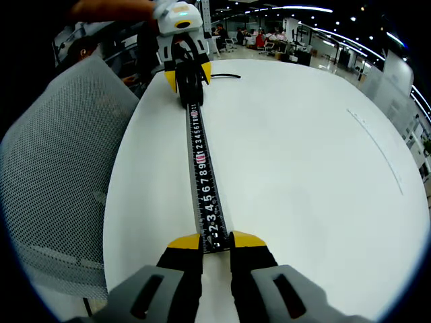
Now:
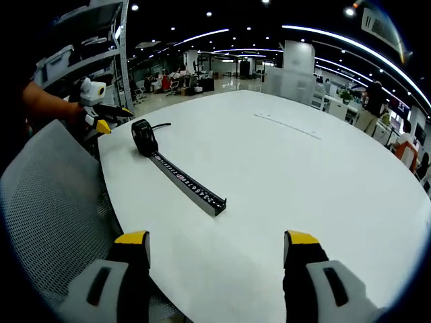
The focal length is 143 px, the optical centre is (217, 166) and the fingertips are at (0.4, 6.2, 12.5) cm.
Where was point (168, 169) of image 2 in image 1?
[192, 137]
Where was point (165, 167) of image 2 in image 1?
[191, 133]
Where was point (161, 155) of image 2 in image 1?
[200, 111]
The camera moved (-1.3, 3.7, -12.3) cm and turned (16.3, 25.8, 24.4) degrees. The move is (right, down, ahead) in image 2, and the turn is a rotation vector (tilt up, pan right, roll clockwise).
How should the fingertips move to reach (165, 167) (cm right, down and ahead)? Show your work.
Same point in image 1: (191, 133)
Lens distortion: small
Corrected for the turn = (191, 133) rotated by (-16.3, -25.8, -24.4) degrees = (110, 203)
Disparity in x = 110 - 165 = -55 px
Pixels from centre = 110 - 217 = -107 px
Depth = (focal length * move right - pixels from centre * move ahead) / disparity = (143 * (-1.3) - (-107) * (-12.3)) / (-55) = (-185.9 - 1316.1) / (-55) = -1502 / (-55) = 27.3 cm
Right of the camera ~ -10.5 cm
Down from the camera ~ 0.4 cm
From the fingertips = (right, down, depth) - fingertips = (-10.5, 0.4, 27.3) - (0.4, 6.2, 12.5) = (-10.9, -5.8, 14.8) cm
Between the fingers? no
